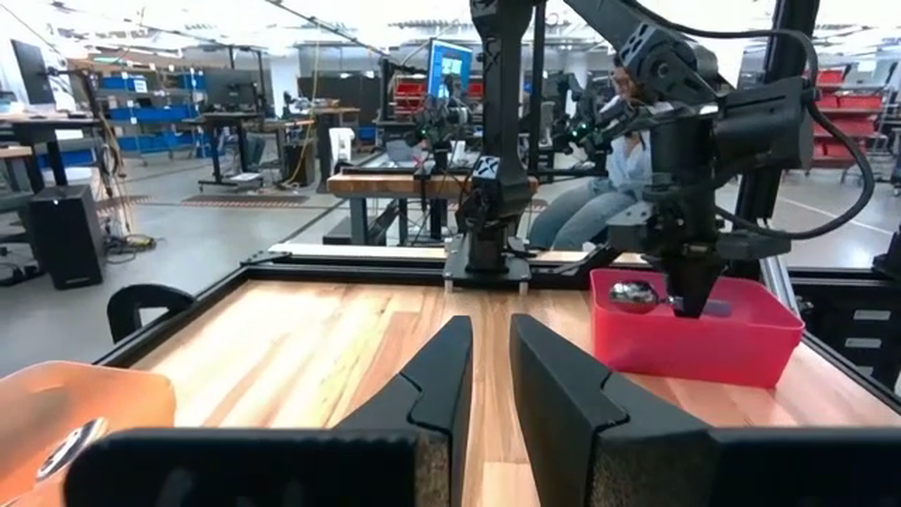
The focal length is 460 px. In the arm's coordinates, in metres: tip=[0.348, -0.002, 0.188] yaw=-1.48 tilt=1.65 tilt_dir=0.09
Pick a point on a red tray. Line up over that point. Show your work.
Red tray: at (729, 349)
Spot straight below the gripper: below the picture
Gap right in the picture ≈ 0.250 m
Gap up in the picture ≈ 0.287 m
Picture right, in the arm's axes = (cos(yaw), sin(yaw)) = (cos(-1.48), sin(-1.48)) = (0.091, -0.996)
Picture up, in the arm's axes = (-sin(yaw), cos(yaw)) = (0.996, 0.091)
Move = gap right × picture right + gap up × picture up = 0.250 × (0.091, -0.996) + 0.287 × (0.996, 0.091) = (0.309, -0.223) m
New position = tip + move = (0.348, -0.002) + (0.309, -0.223) = (0.657, -0.225) m
Distance to move = √(0.309² + (-0.223)²) = 0.381 m
Already lined up (within 0.02 m)? 0.381 ≥ 0.02, so no
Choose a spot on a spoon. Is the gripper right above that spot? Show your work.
Spoon: at (637, 297)
Spot straight below the gripper: below the picture
Gap right in the picture ≈ 0.187 m
Gap up in the picture ≈ 0.359 m
Picture right, in the arm's axes = (cos(yaw), sin(yaw)) = (cos(-1.48), sin(-1.48)) = (0.091, -0.996)
Picture up, in the arm's axes = (-sin(yaw), cos(yaw)) = (0.996, 0.091)
Move = gap right × picture right + gap up × picture up = 0.187 × (0.091, -0.996) + 0.359 × (0.996, 0.091) = (0.375, -0.154) m
New position = tip + move = (0.348, -0.002) + (0.375, -0.154) = (0.723, -0.156) m
Distance to move = √(0.375² + (-0.154)²) = 0.405 m
Lined up (within 0.02 m)? 0.405 ≥ 0.02, so no
